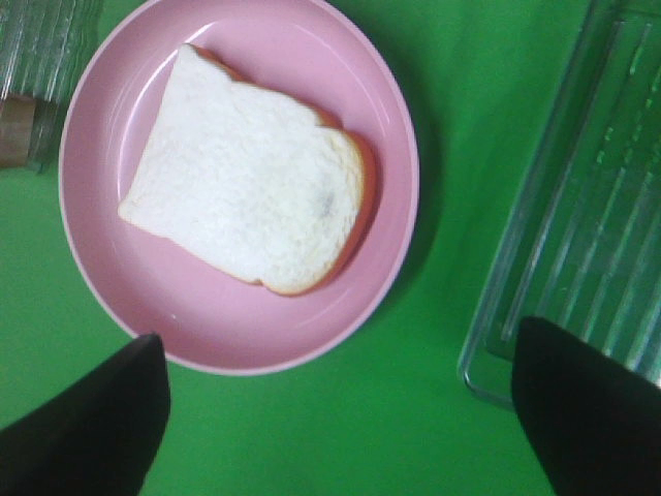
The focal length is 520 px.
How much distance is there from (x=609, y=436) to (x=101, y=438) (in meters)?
0.08

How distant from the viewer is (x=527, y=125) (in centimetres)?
26.0

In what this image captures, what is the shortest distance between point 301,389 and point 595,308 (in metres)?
0.16

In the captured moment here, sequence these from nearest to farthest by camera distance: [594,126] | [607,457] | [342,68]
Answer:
[607,457]
[594,126]
[342,68]

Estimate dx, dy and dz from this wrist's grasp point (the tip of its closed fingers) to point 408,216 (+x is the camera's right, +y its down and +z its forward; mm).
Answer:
(38, -38, 133)

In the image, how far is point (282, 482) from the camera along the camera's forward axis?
1.017 feet

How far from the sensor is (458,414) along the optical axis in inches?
10.90

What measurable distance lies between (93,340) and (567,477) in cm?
32.2

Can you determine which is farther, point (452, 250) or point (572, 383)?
point (452, 250)

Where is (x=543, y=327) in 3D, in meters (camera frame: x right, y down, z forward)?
(0.047, 0.021, 0.114)

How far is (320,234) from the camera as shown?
268 mm

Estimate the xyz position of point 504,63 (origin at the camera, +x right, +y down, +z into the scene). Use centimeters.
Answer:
(8.8, -8.4, 26.2)

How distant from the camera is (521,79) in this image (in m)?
0.26

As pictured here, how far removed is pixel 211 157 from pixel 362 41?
102 millimetres

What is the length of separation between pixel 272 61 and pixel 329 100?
42 millimetres

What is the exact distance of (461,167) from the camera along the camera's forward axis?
27.0 centimetres

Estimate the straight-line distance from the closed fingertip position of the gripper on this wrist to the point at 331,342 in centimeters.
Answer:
14.5

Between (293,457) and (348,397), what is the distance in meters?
0.05

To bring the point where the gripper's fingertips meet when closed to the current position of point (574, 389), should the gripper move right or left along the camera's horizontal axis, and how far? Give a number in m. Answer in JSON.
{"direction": "right", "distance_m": 0.043}

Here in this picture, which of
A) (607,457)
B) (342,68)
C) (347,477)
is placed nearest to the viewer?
(607,457)

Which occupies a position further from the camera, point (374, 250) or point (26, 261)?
point (26, 261)

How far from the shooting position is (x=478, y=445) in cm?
27.4

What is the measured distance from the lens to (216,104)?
28.4 centimetres

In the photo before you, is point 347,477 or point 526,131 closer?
point 526,131

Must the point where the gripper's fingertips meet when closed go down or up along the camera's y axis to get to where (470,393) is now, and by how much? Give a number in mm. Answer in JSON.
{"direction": "down", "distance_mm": 55}

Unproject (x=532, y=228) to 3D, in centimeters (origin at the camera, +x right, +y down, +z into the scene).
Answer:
(10.2, 0.0, 26.1)

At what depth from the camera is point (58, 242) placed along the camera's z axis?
1.157 feet
